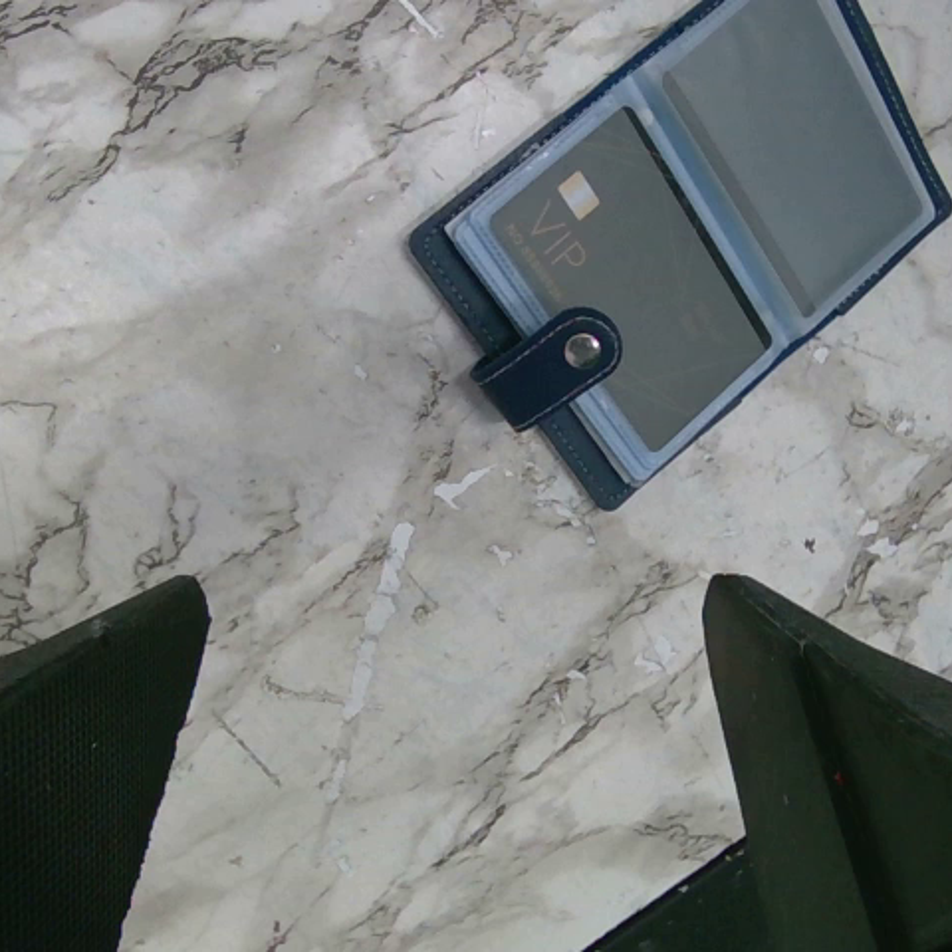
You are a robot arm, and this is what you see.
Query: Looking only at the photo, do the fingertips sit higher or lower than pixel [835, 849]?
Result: higher
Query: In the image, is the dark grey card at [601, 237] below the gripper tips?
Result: no
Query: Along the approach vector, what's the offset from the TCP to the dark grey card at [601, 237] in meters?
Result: 0.13
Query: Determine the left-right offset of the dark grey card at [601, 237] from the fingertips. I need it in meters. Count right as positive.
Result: 0.04
